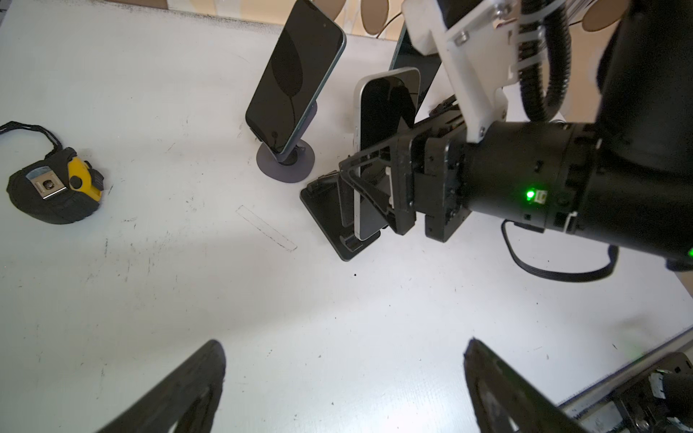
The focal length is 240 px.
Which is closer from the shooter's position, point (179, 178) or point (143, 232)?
point (143, 232)

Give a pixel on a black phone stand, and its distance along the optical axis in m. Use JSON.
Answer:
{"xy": [324, 209], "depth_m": 0.343}

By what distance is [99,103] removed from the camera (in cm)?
32.7

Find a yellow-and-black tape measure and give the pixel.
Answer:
(56,187)

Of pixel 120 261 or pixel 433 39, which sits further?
pixel 120 261

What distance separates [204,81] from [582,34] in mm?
939

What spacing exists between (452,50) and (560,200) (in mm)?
94

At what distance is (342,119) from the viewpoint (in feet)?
1.42

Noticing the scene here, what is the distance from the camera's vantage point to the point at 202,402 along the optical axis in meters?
0.08

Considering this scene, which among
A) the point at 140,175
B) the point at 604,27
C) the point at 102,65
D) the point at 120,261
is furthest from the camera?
the point at 604,27

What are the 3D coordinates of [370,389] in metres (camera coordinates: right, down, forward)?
(0.027, 0.183, 0.273)

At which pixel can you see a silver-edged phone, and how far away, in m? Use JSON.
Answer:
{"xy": [386, 112], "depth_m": 0.195}

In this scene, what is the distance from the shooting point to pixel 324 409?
0.835 feet

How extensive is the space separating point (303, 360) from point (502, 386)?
24.0cm

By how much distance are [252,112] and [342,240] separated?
188 mm

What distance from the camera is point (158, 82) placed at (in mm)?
364

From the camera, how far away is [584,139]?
0.12 metres

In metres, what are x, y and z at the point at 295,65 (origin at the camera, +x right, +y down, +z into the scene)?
(-0.057, -0.156, 0.268)

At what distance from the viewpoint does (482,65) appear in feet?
0.45

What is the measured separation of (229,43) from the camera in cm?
43.6
